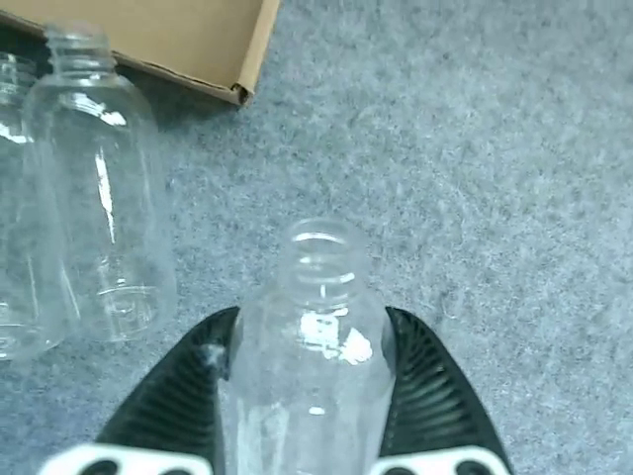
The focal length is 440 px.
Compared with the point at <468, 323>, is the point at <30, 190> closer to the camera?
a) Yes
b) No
a

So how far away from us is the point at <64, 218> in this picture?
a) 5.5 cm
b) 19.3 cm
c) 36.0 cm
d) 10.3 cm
b

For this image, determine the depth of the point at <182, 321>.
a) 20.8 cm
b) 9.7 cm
a

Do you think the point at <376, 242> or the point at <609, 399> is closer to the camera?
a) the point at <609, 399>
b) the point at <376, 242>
b

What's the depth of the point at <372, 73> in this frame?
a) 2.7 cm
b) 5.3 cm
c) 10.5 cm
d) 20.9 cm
d

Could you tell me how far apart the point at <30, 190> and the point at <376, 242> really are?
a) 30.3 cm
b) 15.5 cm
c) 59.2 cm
b

